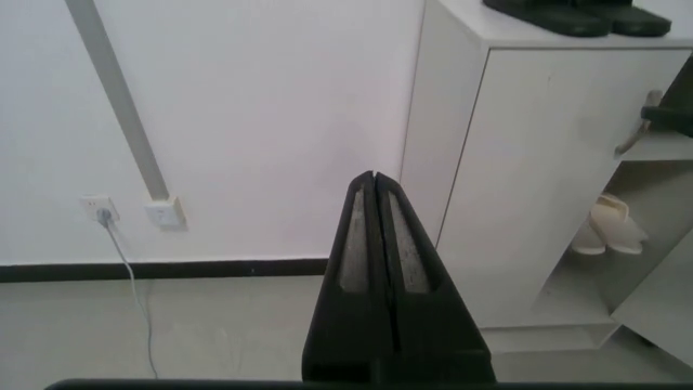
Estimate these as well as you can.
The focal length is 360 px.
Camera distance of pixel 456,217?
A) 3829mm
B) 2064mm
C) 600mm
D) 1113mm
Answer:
C
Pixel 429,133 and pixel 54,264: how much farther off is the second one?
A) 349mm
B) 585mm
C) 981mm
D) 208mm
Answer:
A
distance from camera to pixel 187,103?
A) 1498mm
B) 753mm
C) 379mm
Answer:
B
